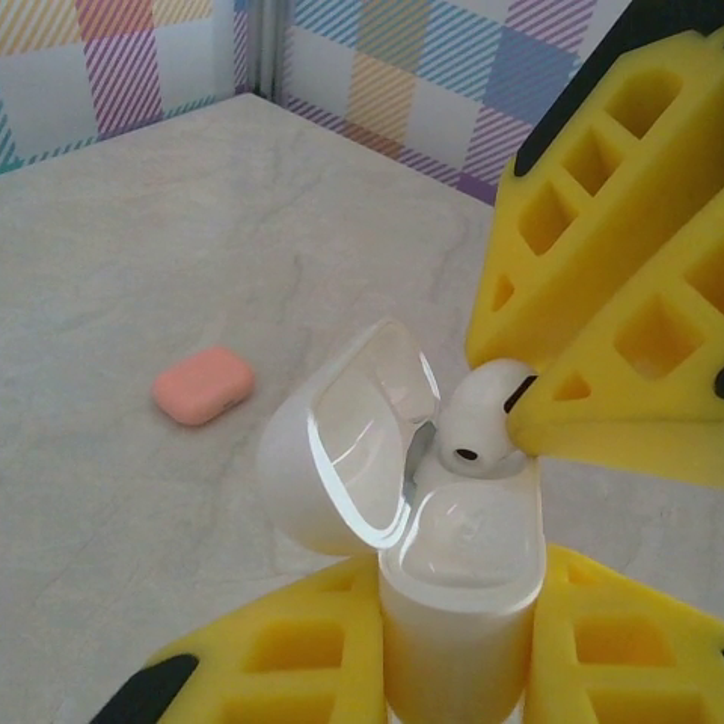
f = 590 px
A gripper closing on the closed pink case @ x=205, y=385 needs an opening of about 6 centimetres.
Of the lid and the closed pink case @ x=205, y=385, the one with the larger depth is the closed pink case.
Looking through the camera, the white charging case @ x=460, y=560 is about 7 centimetres away.
